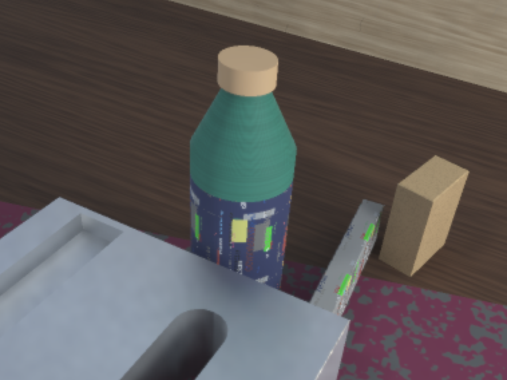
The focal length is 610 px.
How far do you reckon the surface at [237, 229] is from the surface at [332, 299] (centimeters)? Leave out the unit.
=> 7.5
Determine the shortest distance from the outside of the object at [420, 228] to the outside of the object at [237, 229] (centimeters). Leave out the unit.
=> 8.2
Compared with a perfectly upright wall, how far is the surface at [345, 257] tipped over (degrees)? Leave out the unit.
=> 90
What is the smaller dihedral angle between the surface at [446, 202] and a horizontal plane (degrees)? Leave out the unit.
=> 90
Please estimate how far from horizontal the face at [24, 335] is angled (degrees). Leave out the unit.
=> 0
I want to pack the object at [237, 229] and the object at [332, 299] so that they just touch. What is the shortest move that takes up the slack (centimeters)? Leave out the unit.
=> 2.6
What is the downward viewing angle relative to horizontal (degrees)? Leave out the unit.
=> 36
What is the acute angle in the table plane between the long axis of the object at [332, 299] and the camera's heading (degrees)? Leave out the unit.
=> 22
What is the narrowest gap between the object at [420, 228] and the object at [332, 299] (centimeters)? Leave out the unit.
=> 0.8
